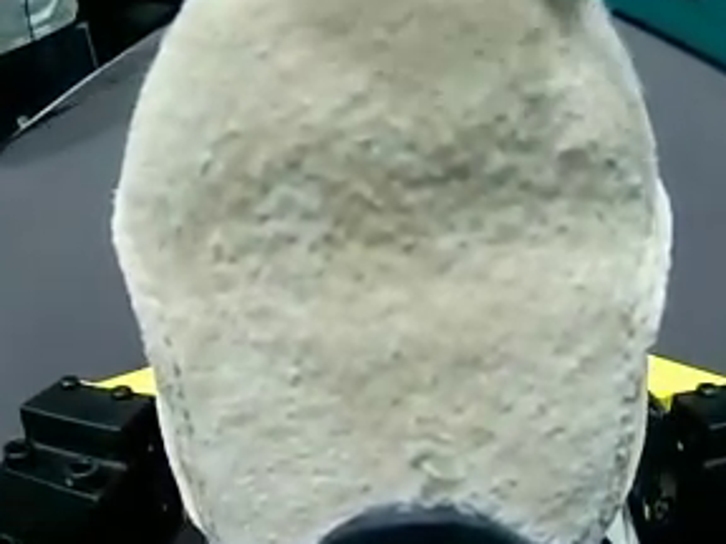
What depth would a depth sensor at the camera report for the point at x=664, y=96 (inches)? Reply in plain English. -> I'd say 11.5 inches.
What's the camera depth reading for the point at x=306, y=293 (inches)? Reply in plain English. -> Looks like 2.1 inches.
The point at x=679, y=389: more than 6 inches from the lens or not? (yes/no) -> No
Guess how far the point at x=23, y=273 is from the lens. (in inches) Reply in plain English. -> That's 9.0 inches.
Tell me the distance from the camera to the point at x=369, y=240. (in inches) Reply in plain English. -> Estimated at 2.0 inches.
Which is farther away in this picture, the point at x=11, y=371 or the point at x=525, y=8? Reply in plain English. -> The point at x=11, y=371 is further away.
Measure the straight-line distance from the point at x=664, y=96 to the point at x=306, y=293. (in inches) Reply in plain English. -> About 13.0 inches, straight-line.
